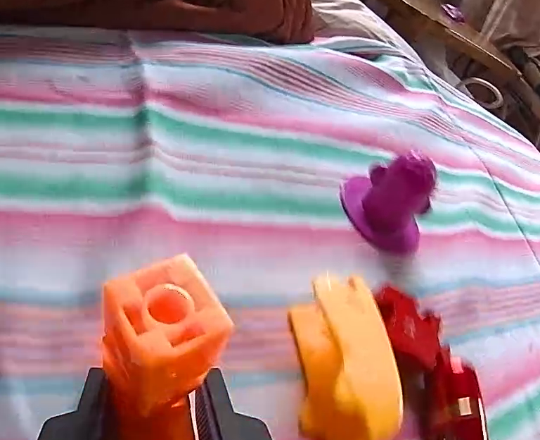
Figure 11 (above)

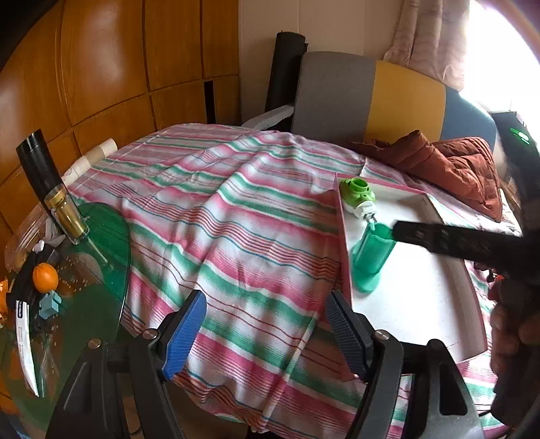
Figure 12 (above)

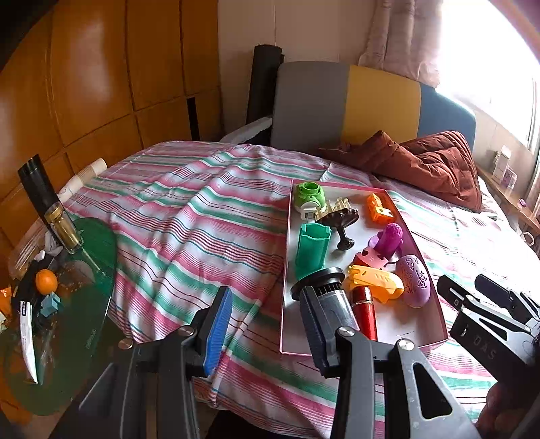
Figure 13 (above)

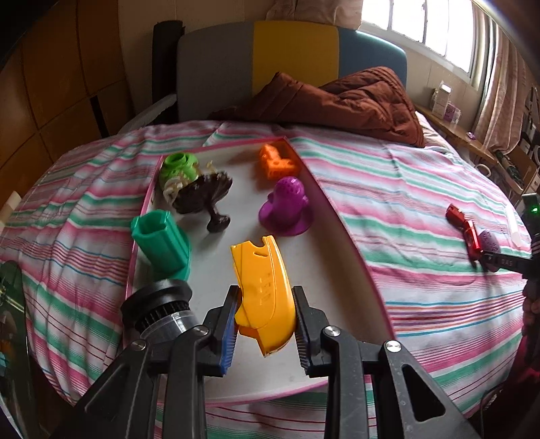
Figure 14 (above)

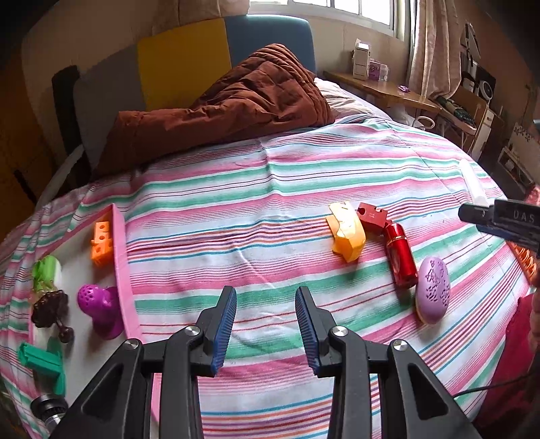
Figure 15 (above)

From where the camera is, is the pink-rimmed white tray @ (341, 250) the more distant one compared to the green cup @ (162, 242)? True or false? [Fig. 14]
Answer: true
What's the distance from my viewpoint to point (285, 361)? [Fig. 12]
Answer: About 14.9 centimetres.
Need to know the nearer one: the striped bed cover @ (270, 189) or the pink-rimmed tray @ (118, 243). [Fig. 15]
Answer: The pink-rimmed tray is closest.
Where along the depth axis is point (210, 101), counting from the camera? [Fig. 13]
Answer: It's about 115.2 centimetres away.
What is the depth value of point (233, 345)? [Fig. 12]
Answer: It's 16.1 centimetres away.
